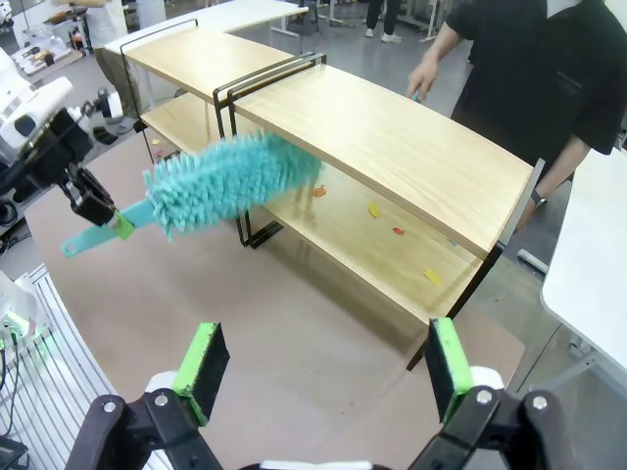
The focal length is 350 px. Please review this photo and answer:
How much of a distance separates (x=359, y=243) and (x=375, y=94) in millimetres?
235

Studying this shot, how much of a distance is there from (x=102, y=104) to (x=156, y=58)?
13.78 inches

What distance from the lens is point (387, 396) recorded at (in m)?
0.56

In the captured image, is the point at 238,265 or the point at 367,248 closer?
the point at 367,248

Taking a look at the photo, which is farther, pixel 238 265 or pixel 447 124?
pixel 238 265

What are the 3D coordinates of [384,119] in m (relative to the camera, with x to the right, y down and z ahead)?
(0.097, -0.168, 0.462)

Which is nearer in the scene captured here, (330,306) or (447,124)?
(447,124)

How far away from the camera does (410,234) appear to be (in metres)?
0.57

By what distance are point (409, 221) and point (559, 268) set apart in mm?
459

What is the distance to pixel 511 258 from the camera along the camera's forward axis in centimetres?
161.2

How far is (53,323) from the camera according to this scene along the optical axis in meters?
0.74

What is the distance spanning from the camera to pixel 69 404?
2.006 feet

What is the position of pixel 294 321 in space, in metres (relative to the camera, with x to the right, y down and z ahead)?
(-0.036, 0.146, 0.639)

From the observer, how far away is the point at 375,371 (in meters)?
0.58

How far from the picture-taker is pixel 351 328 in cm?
63.4

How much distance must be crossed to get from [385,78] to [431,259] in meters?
2.72

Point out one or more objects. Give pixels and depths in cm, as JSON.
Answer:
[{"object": "shelves", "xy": [392, 137], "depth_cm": 43.6}, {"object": "duster", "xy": [236, 180], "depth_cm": 47.6}]

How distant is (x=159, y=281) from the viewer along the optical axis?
0.68 metres
